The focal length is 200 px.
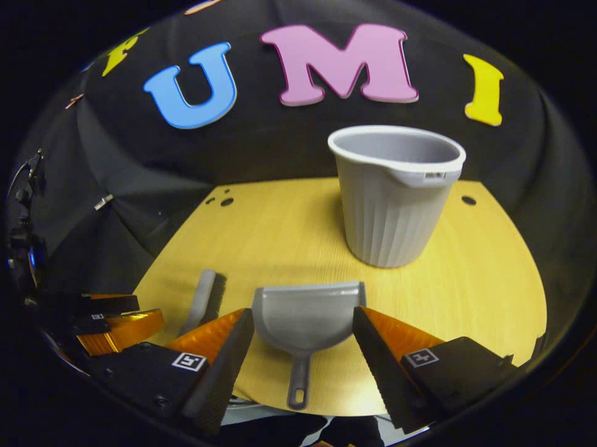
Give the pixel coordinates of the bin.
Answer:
(395, 192)

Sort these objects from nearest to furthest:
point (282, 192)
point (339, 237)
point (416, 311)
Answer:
point (416, 311) < point (339, 237) < point (282, 192)

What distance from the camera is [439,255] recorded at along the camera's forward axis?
351 mm

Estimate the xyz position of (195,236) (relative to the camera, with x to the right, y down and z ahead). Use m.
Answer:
(-0.320, 0.045, 0.557)

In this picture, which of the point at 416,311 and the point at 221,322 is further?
the point at 416,311

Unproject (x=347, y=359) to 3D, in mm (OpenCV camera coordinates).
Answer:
(77, 241, 234)

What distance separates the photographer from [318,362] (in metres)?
0.239

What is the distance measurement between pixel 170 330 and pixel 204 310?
0.127 meters

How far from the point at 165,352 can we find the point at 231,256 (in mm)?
418

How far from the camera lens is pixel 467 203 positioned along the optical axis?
0.457 m

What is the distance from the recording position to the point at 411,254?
1.064ft

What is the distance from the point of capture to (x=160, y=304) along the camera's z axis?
366 millimetres

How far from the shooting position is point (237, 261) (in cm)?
45.0

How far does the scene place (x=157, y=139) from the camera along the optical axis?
0.564 meters

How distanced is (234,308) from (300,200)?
1.308 feet

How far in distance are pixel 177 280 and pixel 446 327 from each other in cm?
60.5

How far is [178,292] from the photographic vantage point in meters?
0.394

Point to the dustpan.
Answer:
[306,313]

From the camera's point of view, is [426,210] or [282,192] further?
[282,192]
